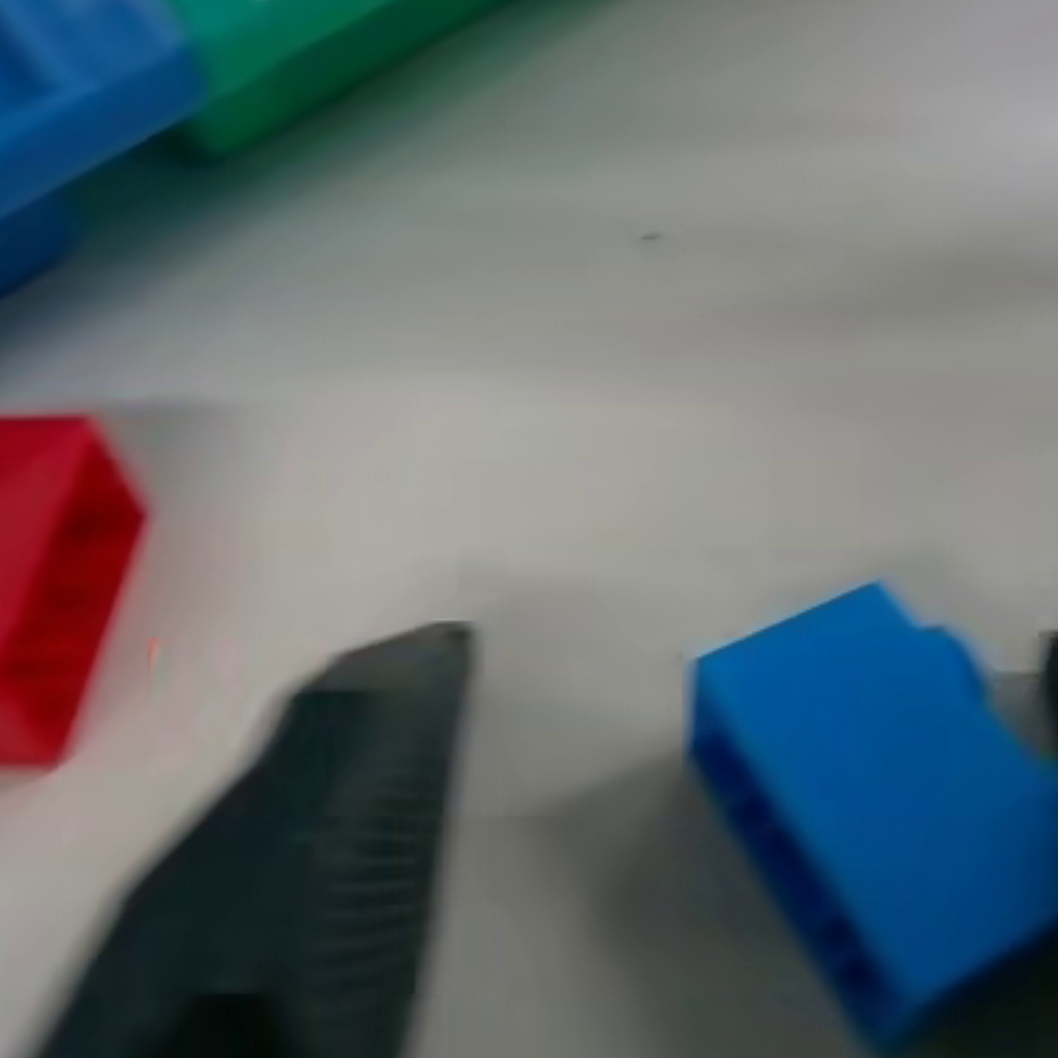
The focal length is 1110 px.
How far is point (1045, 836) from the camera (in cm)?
8.5
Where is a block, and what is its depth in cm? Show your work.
Location: (892, 803)
Edge pixels: (787, 621), (1003, 959)
Size in the image = sqrt((1003 - 787)^2 + (959 - 621)^2) = 401 px
Physical size ≈ 3.4 cm
Depth = focal length * physical size / size in the image = 1110 * 3.4 / 401 = 9.4 cm
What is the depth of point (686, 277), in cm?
15.3
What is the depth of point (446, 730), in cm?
10.0
